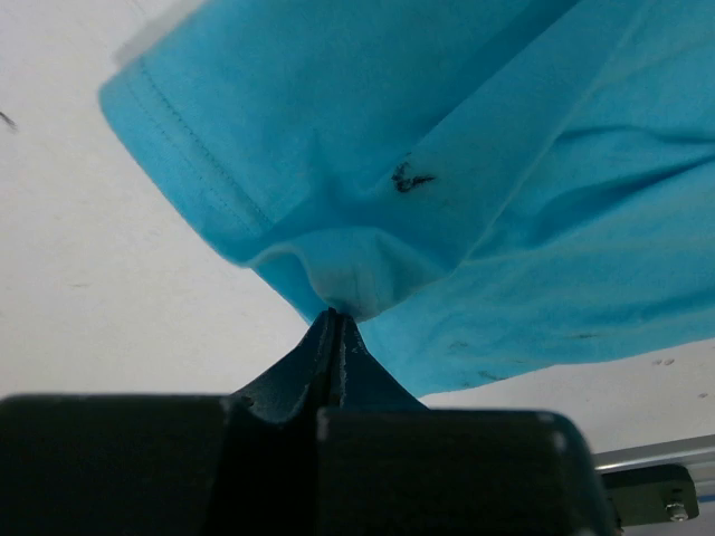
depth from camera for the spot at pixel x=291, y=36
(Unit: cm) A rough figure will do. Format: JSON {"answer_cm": 12}
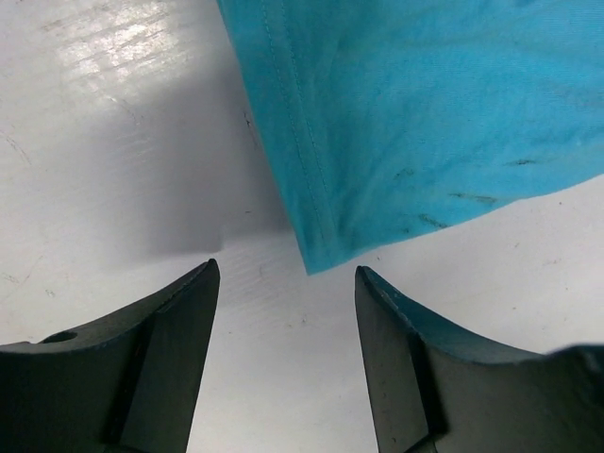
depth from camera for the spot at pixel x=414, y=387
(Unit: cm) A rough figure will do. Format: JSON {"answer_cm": 7}
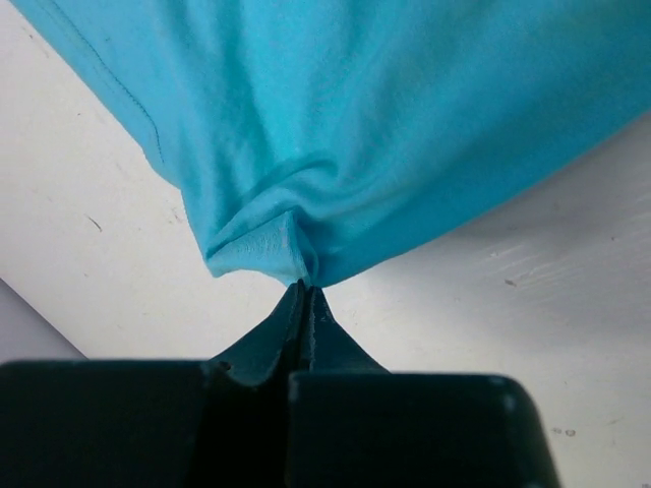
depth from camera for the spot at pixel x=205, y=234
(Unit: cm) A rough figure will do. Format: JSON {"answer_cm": 19}
